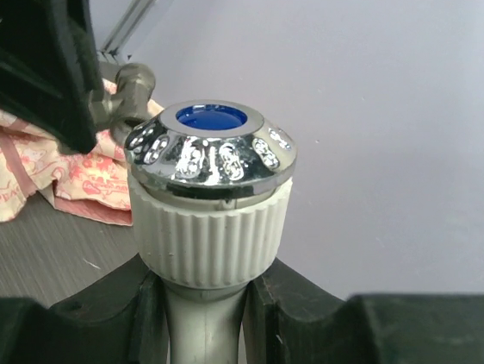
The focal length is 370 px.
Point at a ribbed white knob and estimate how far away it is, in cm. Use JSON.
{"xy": [207, 249], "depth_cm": 7.8}
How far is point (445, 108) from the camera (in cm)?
54.5
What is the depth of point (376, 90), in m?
0.592
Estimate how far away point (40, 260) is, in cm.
42.7
